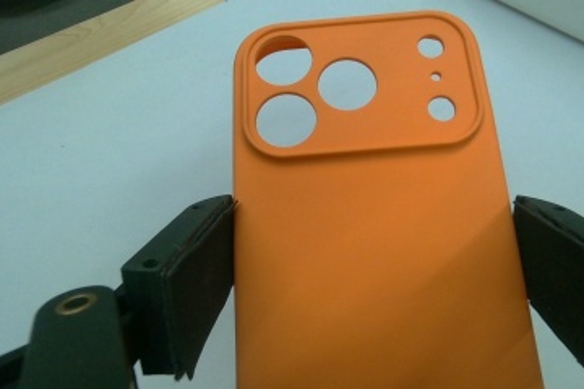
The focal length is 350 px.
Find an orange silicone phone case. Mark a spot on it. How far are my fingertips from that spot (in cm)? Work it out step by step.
Where the fingertips would meet: pixel (364, 217), depth ≈ 11.4 cm
Orange silicone phone case: pixel (383, 303), depth ≈ 8.2 cm
Ahead = object depth − fingertip depth = 8.2 − 11.4 = -3.2 cm
Right of the fingertips ≈ 0.2 cm
Down from the fingertips ≈ 1.8 cm
Total distance = √(ahead² + right² + down²) = √((-3.2)² + 0.2² + 1.8²) = 3.7 cm
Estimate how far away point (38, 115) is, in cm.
24.8
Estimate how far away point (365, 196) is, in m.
0.087
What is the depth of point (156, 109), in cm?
25.3
